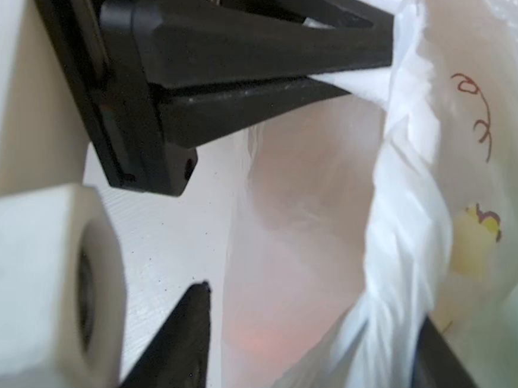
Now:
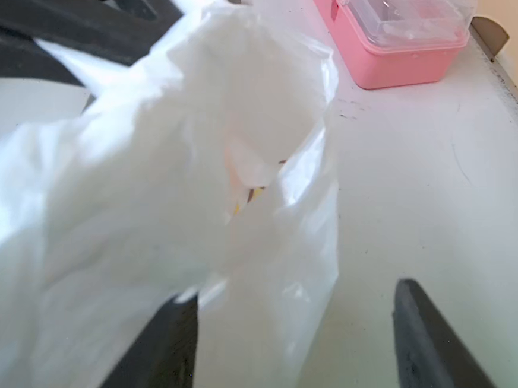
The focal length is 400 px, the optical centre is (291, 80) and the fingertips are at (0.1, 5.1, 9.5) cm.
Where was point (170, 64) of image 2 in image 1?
[422, 60]
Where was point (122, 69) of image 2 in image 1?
[381, 73]
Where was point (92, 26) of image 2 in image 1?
[351, 51]
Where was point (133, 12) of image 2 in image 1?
[342, 24]
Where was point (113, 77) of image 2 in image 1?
[379, 82]
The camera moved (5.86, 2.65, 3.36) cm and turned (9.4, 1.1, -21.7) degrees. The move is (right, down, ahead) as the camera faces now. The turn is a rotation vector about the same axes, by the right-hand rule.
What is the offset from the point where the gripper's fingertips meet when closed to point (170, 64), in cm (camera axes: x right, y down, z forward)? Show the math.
Match in image 1: (422, 60)
Lens distortion: small
With the camera's turn undone = (422, 60) rotated by (-9.4, -1.1, 21.7) degrees = (401, 173)
Parallax in x = 401 − 170 = 231 px
Pixels from centre = 401 − 291 = 110 px
Depth = (focal length × move right − pixels from centre × move ahead) ÷ parallax = (400 × 5.86 − 110 × 3.36) ÷ 231 = (2344 − 369.6) ÷ 231 = 1974.4 ÷ 231 = 8.5 cm
Right of the camera = (x − centre x) × depth ÷ focal length = (170 − 291) × 8.5 ÷ 400 = -2.6 cm
Down from the camera = (y − centre y) × depth ÷ focal length = (64 − 80) × 8.5 ÷ 400 = -0.3 cm
Offset = (right, down, depth) − fingertips = (-2.6, -0.3, 8.5) − (0.1, 5.1, 9.5) = (-2.7, -5.4, -1.0) cm
Between the fingers? no
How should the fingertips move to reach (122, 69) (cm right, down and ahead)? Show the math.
Match in image 1: (381, 73)
Lens distortion: small
With the camera's turn undone = (381, 73) rotated by (-9.4, -1.1, 21.7) degrees = (358, 170)
Parallax in x = 358 − 122 = 236 px
Pixels from centre = 358 − 291 = 67 px
Depth = (focal length × move right − pixels from centre × move ahead) ÷ parallax = (400 × 5.86 − 67 × 3.36) ÷ 236 = (2344 − 225.12) ÷ 236 = 2118.88 ÷ 236 = 9.0 cm
Right of the camera = (x − centre x) × depth ÷ focal length = (122 − 291) × 9.0 ÷ 400 = -3.8 cm
Down from the camera = (y − centre y) × depth ÷ focal length = (69 − 80) × 9.0 ÷ 400 = -0.2 cm
Offset = (right, down, depth) − fingertips = (-3.8, -0.2, 9.0) − (0.1, 5.1, 9.5) = (-3.9, -5.3, -0.5) cm
Between the fingers? no
